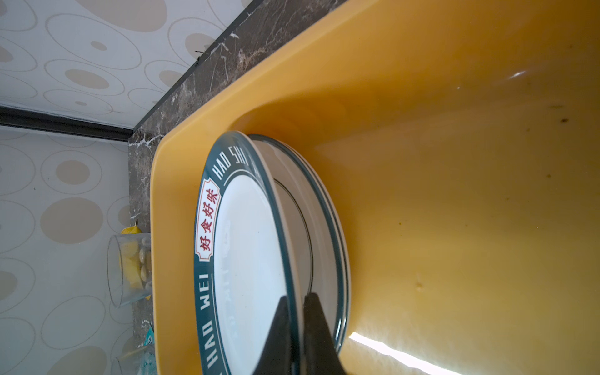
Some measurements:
the green-rimmed plate seen at x=246, y=259 distance from lens (inches) = 6.8
closer: point x=473, y=279 or point x=413, y=34 = point x=413, y=34
distance from point x=367, y=174 to the green-rimmed plate seen at x=246, y=259 (inches) = 4.5
distance camera to point x=367, y=174 (inches) = 5.8
distance camera to point x=498, y=96 (inches) = 4.1
depth reading for point x=266, y=68 (inches) = 4.3
real distance point x=266, y=68 to point x=413, y=34 (inches) = 2.7
